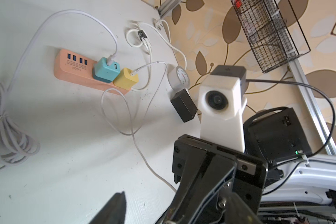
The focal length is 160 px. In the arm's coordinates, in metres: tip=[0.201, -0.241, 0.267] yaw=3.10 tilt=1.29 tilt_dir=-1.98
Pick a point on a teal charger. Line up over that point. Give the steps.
Teal charger: pixel (105, 70)
Where the gripper would land: (40, 222)
Error right in the image ≈ -0.013 m, ignoring height (the point only appears right of the landing spot because of the viewpoint)
Error up in the image ≈ 0.238 m
Image right, in the arm's axes = (cos(yaw), sin(yaw)) = (cos(3.10), sin(3.10)) = (-0.999, 0.042)
Image up, in the arm's axes = (-sin(yaw), cos(yaw)) = (-0.042, -0.999)
Move = error right × image right + error up × image up = -0.013 × (-0.999, 0.042) + 0.238 × (-0.042, -0.999) = (0.003, -0.238) m
Goal = tip + move = (0.201, -0.241) + (0.003, -0.238) = (0.204, -0.479) m
Length of the move = √(0.003² + (-0.238)²) = 0.238 m
Lined up already (within 0.02 m)? 0.238 ≥ 0.02, so no
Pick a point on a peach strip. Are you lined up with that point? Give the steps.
Peach strip: pixel (74, 70)
Where the gripper would land: (40, 222)
Error right in the image ≈ -0.055 m, ignoring height (the point only appears right of the landing spot because of the viewpoint)
Error up in the image ≈ 0.228 m
Image right, in the arm's axes = (cos(yaw), sin(yaw)) = (cos(3.10), sin(3.10)) = (-0.999, 0.042)
Image up, in the arm's axes = (-sin(yaw), cos(yaw)) = (-0.042, -0.999)
Move = error right × image right + error up × image up = -0.055 × (-0.999, 0.042) + 0.228 × (-0.042, -0.999) = (0.045, -0.230) m
Goal = tip + move = (0.201, -0.241) + (0.045, -0.230) = (0.246, -0.471) m
Length of the move = √(0.045² + (-0.230)²) = 0.234 m
Lined up (within 0.02 m)? 0.234 ≥ 0.02, so no
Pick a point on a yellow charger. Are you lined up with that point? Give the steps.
Yellow charger: pixel (125, 81)
Where the gripper would land: (40, 222)
Error right in the image ≈ 0.036 m
Error up in the image ≈ 0.253 m
Image right, in the arm's axes = (cos(yaw), sin(yaw)) = (cos(3.10), sin(3.10)) = (-0.999, 0.042)
Image up, in the arm's axes = (-sin(yaw), cos(yaw)) = (-0.042, -0.999)
Move = error right × image right + error up × image up = 0.036 × (-0.999, 0.042) + 0.253 × (-0.042, -0.999) = (-0.047, -0.251) m
Goal = tip + move = (0.201, -0.241) + (-0.047, -0.251) = (0.154, -0.492) m
Length of the move = √((-0.047)² + (-0.251)²) = 0.255 m
Lined up (within 0.02 m)? 0.255 ≥ 0.02, so no
